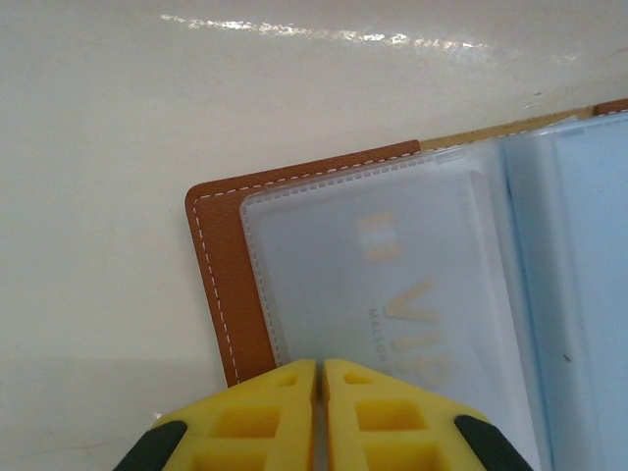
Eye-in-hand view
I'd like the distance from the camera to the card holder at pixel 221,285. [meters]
0.094 meters, roughly.
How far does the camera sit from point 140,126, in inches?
3.9 inches, roughly.
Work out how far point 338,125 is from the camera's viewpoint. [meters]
The depth is 0.102 meters.
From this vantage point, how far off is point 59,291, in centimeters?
I'd say 9.8 centimeters.
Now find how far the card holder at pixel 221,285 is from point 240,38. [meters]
Estimated: 0.064 meters.
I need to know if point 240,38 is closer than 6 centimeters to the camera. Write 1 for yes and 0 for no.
0
